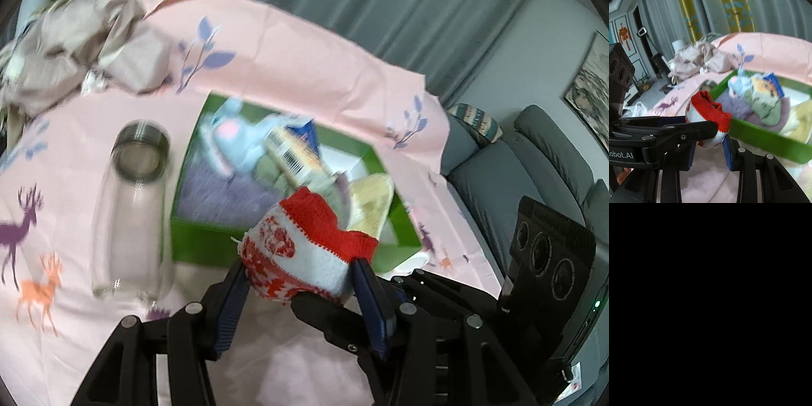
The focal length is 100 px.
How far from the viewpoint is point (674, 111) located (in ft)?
1.04

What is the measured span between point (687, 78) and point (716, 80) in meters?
0.18

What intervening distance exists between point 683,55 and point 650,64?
209.1 cm

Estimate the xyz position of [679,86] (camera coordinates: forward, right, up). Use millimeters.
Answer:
(458, -153, 78)

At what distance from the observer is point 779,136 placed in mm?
106

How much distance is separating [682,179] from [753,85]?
0.798ft

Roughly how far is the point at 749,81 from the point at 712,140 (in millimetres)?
173

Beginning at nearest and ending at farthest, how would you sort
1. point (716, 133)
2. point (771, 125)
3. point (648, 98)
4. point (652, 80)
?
point (716, 133), point (771, 125), point (648, 98), point (652, 80)

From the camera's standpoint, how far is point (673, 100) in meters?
0.37

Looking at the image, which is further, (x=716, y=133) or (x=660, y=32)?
(x=660, y=32)

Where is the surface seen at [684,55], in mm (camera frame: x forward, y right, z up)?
(475, -140, 256)

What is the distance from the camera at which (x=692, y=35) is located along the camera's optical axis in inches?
36.16

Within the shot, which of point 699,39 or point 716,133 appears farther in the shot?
point 699,39

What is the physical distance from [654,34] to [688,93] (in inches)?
60.21

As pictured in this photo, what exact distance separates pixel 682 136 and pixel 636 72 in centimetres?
241.4

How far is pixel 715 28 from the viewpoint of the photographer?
2.405 ft

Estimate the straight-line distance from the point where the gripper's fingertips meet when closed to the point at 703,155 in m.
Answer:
0.09

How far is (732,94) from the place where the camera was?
24.6cm

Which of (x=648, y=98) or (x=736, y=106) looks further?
(x=648, y=98)

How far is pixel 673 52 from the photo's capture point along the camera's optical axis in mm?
1211

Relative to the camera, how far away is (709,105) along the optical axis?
0.11 metres

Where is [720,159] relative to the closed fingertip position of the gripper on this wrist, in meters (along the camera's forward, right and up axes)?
(0.039, 0.020, -0.072)

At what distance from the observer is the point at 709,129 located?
0.09 m

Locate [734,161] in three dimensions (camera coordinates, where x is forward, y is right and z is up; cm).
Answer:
(6.6, 2.0, -4.9)

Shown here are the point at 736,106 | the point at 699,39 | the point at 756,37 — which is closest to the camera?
the point at 736,106

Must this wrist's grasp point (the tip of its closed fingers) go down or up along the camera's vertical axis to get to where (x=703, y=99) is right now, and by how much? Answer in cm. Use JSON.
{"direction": "up", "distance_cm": 4.6}

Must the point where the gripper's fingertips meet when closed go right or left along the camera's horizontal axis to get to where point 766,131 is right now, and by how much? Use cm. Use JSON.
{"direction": "right", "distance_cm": 8.2}
